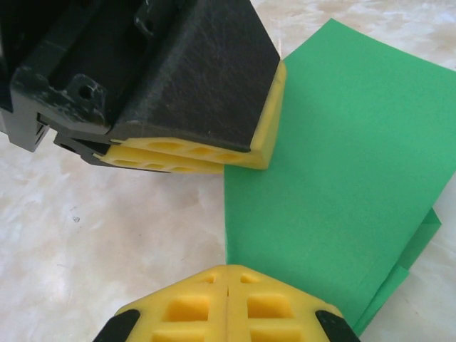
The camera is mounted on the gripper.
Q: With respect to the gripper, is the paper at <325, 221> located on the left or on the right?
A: Pretty sure it's right.
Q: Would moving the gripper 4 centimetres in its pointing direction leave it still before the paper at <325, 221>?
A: No.
